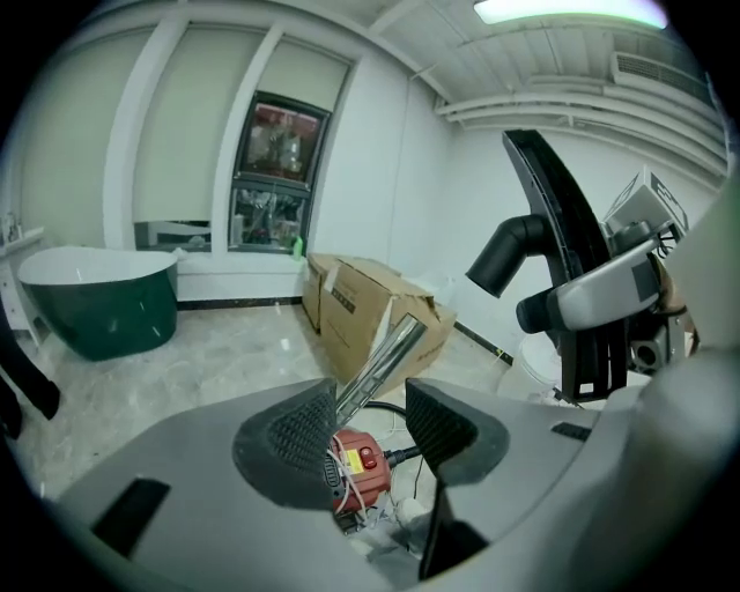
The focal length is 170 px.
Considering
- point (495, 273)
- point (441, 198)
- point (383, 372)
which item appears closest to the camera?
point (495, 273)

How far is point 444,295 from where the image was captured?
5.962 ft

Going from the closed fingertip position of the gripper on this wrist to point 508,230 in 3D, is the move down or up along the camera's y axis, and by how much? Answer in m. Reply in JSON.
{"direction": "up", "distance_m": 0.107}

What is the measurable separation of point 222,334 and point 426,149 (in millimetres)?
2725

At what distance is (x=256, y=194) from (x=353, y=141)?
99.0 centimetres

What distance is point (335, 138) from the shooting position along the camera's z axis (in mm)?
1178

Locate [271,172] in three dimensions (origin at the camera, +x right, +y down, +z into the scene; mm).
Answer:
(-915, -1082, 1259)

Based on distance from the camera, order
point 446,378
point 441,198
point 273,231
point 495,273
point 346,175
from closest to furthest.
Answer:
1. point 495,273
2. point 446,378
3. point 346,175
4. point 273,231
5. point 441,198

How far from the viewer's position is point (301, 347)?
46.35 inches

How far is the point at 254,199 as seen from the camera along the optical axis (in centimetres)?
128.9

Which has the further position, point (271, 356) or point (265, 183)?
point (265, 183)

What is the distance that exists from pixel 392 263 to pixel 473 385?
1551 millimetres

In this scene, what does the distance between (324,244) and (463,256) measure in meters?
1.562

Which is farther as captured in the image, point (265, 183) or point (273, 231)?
point (273, 231)

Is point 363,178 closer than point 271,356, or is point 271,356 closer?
point 271,356

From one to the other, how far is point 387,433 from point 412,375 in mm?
446

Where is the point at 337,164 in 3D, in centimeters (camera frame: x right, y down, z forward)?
(-30.9, -110.9, 129.7)

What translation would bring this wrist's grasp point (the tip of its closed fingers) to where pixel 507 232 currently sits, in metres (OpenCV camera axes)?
(0.107, -0.105, 0.014)

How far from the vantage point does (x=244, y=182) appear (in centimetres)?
116.3

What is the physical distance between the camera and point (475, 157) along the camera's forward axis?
1634mm

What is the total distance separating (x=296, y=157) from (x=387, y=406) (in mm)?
2110

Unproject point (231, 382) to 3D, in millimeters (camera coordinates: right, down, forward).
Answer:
(-784, 500, 751)

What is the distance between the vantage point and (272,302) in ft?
4.987

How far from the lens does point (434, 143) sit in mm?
1694

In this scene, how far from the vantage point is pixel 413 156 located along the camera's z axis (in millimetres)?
1641

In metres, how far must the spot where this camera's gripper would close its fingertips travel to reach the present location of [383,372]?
0.078

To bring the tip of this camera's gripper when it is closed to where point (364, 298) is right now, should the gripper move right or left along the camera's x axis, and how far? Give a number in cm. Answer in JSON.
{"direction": "left", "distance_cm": 4.3}
